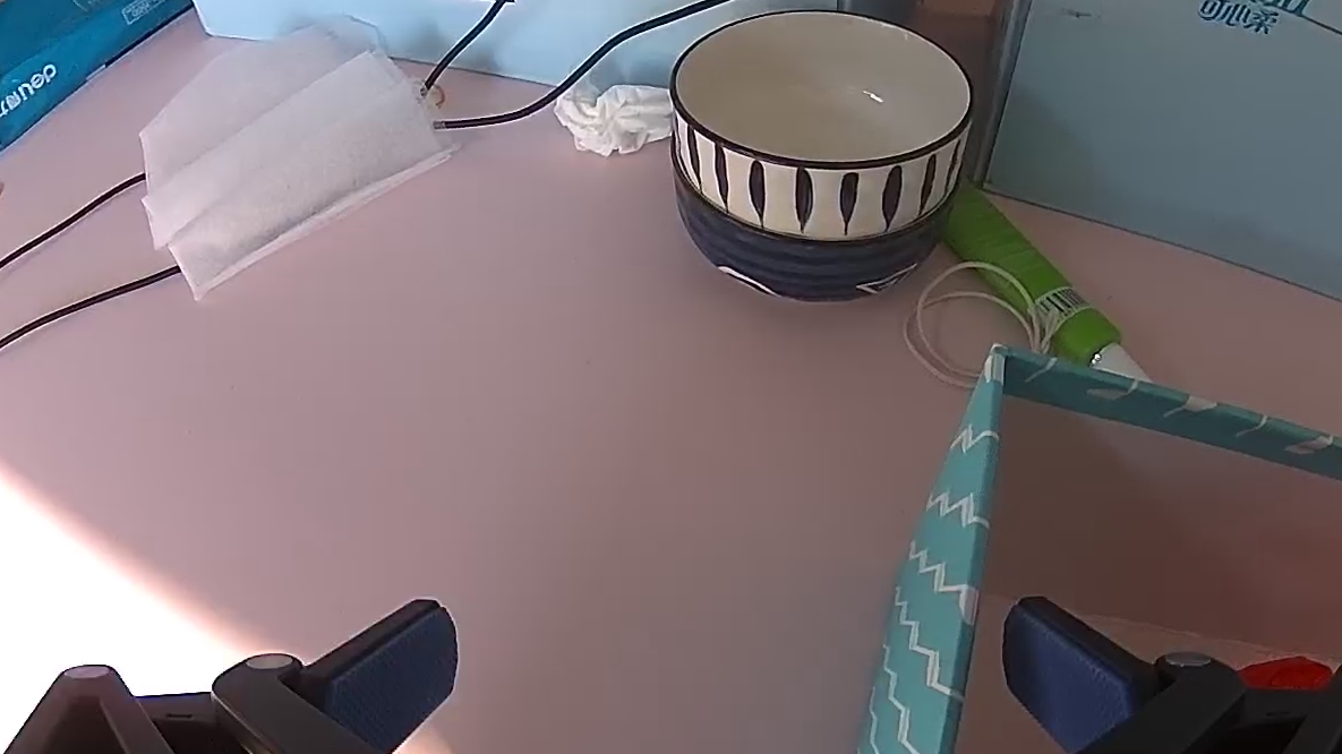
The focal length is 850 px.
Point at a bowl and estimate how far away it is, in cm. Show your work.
Pixel: (821, 130)
Edge pixels: (673, 155), (963, 155)
Apparent span = 963 - 673 = 290 px
Real span ≈ 9.6 cm
Distance from the camera = focal length × real span / apparent span = 850 × 9.6 / 290 = 28.1 cm
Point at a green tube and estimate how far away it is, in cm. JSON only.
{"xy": [979, 232], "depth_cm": 32.2}
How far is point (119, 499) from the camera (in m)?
0.265
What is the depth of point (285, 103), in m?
0.349
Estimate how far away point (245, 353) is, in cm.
30.3
